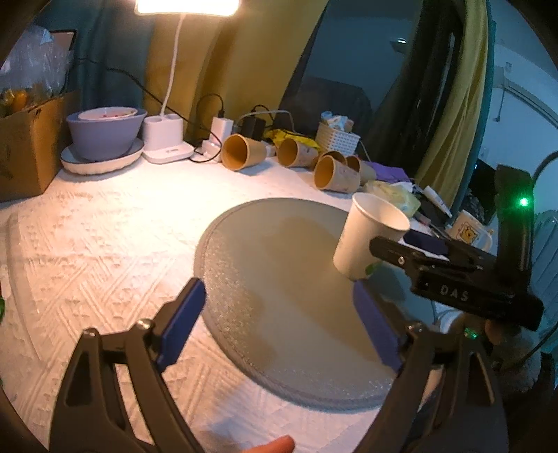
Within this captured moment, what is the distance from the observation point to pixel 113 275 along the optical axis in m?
0.143

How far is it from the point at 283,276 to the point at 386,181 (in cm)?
48.9

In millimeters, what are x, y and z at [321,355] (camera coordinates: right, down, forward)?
(35, 104, 145)

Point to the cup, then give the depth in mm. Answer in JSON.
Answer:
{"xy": [355, 241], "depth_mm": 203}

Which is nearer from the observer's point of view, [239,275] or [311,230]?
[239,275]

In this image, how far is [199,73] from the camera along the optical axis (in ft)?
1.089

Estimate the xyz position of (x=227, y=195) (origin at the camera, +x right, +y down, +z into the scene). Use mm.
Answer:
(-76, -45, 316)

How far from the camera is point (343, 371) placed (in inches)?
5.30

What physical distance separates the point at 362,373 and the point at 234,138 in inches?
16.30

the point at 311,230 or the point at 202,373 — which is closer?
the point at 202,373

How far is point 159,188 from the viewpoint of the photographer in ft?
0.901

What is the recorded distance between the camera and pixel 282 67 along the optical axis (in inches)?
16.22

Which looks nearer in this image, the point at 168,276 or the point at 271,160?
the point at 168,276

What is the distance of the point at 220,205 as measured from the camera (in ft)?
0.936

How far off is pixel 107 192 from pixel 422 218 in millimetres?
635

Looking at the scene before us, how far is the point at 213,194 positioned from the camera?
305mm

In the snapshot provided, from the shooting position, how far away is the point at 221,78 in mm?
376

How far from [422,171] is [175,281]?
1.230 metres
